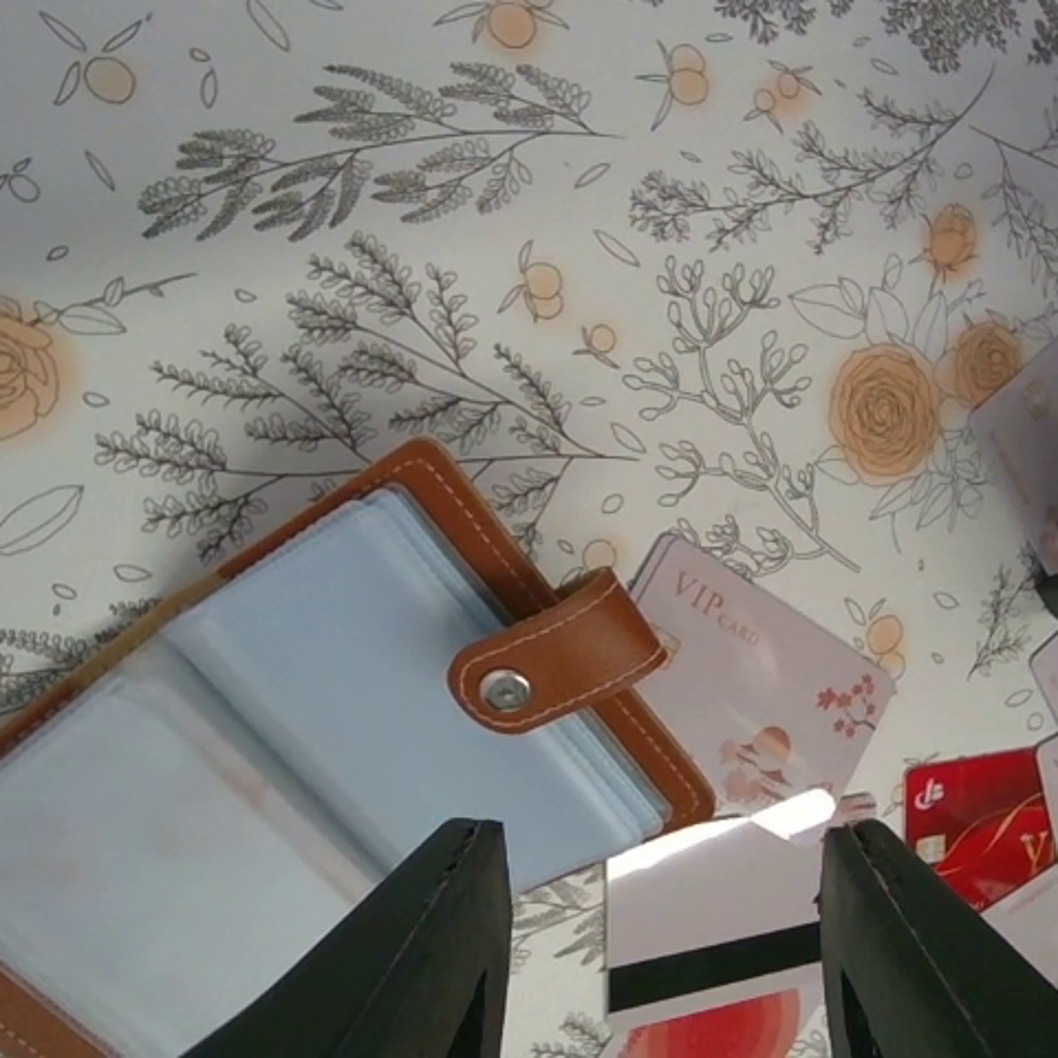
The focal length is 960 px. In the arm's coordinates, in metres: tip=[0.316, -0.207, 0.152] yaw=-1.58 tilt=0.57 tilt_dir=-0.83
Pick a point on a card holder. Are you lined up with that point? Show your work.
Card holder: at (113, 871)
Spot straight below the gripper: (460, 684)
Error right in the picture ~ -0.064 m
Error up in the picture ~ -0.040 m
Picture right, in the arm's axes = (cos(yaw), sin(yaw)) = (cos(-1.58), sin(-1.58)) = (-0.009, -1.000)
Picture up, in the arm's axes = (-sin(yaw), cos(yaw)) = (1.000, -0.009)
Move = error right * picture right + error up * picture up = -0.064 * (-0.009, -1.000) + (-0.040) * (1.000, -0.009) = (-0.039, 0.064) m
Target = tip + move = (0.316, -0.207) + (-0.039, 0.064) = (0.277, -0.143) m
Distance to move = sqrt((-0.039)**2 + 0.064**2) = 0.075 m
Lined up (within 0.02 m)? 0.075 >= 0.02, so no
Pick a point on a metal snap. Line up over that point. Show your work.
Metal snap: at (501, 688)
Spot straight below the gripper: (460, 684)
Error right in the picture ~ 0.008 m
Error up in the picture ~ -0.002 m
Picture right, in the arm's axes = (cos(yaw), sin(yaw)) = (cos(-1.58), sin(-1.58)) = (-0.009, -1.000)
Picture up, in the arm's axes = (-sin(yaw), cos(yaw)) = (1.000, -0.009)
Move = error right * picture right + error up * picture up = 0.008 * (-0.009, -1.000) + (-0.002) * (1.000, -0.009) = (-0.002, -0.008) m
Target = tip + move = (0.316, -0.207) + (-0.002, -0.008) = (0.314, -0.215) m
Distance to move = sqrt((-0.002)**2 + (-0.008)**2) = 0.008 m
Lined up before the move (within 0.02 m)? 0.008 < 0.02, so yes
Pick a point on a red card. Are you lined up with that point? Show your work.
Red card: at (975, 799)
Spot straight below the gripper: (460, 684)
Error right in the picture ~ 0.173 m
Error up in the picture ~ -0.064 m
Picture right, in the arm's axes = (cos(yaw), sin(yaw)) = (cos(-1.58), sin(-1.58)) = (-0.009, -1.000)
Picture up, in the arm's axes = (-sin(yaw), cos(yaw)) = (1.000, -0.009)
Move = error right * picture right + error up * picture up = 0.173 * (-0.009, -1.000) + (-0.064) * (1.000, -0.009) = (-0.066, -0.172) m
Target = tip + move = (0.316, -0.207) + (-0.066, -0.172) = (0.250, -0.379) m
Distance to move = sqrt((-0.066)**2 + (-0.172)**2) = 0.184 m
Lined up (within 0.02 m)? 0.184 >= 0.02, so no
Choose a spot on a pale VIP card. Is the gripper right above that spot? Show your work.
Pale VIP card: at (1048, 424)
Spot straight below the gripper: (460, 684)
Error right in the picture ~ 0.200 m
Error up in the picture ~ 0.053 m
Picture right, in the arm's axes = (cos(yaw), sin(yaw)) = (cos(-1.58), sin(-1.58)) = (-0.009, -1.000)
Picture up, in the arm's axes = (-sin(yaw), cos(yaw)) = (1.000, -0.009)
Move = error right * picture right + error up * picture up = 0.200 * (-0.009, -1.000) + 0.053 * (1.000, -0.009) = (0.051, -0.200) m
Target = tip + move = (0.316, -0.207) + (0.051, -0.200) = (0.367, -0.407) m
Distance to move = sqrt(0.051**2 + (-0.200)**2) = 0.206 m
Lined up (within 0.02 m)? 0.206 >= 0.02, so no
